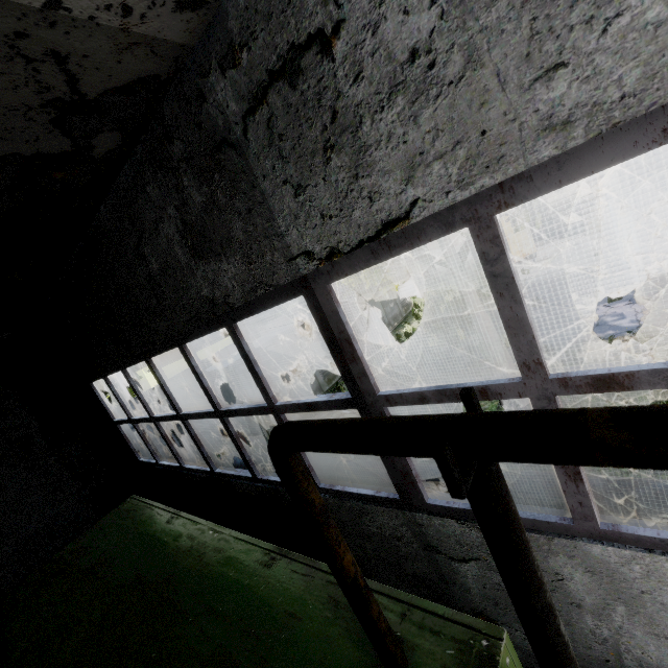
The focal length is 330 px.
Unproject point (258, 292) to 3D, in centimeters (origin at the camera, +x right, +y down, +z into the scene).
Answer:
(-72, -39, 317)

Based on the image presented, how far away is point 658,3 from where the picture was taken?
4.07 ft

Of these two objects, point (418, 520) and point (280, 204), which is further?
point (418, 520)

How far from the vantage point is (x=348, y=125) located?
6.74 feet

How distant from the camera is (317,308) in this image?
288cm

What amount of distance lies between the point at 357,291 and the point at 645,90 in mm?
17320

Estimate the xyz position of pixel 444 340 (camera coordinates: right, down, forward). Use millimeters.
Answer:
(4940, 304, 14984)

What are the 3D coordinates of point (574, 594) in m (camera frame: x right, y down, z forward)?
(1.87, 2.02, 2.59)

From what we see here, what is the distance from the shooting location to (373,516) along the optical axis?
3.66 meters

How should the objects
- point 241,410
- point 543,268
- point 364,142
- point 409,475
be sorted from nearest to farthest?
1. point 364,142
2. point 409,475
3. point 241,410
4. point 543,268

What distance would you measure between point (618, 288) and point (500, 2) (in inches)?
568

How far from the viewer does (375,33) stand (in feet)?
5.82

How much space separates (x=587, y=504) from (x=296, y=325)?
12.9 metres

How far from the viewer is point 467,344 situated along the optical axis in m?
13.4

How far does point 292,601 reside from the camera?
246 cm

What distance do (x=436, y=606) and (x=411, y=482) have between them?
1.18 metres

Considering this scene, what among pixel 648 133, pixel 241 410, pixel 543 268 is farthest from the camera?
pixel 543 268

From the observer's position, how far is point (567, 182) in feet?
5.34

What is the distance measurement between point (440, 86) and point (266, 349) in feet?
40.1

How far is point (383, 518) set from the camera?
11.7 ft

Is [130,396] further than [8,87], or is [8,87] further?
[130,396]

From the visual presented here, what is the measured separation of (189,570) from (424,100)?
431 centimetres

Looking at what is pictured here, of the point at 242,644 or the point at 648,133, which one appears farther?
the point at 242,644
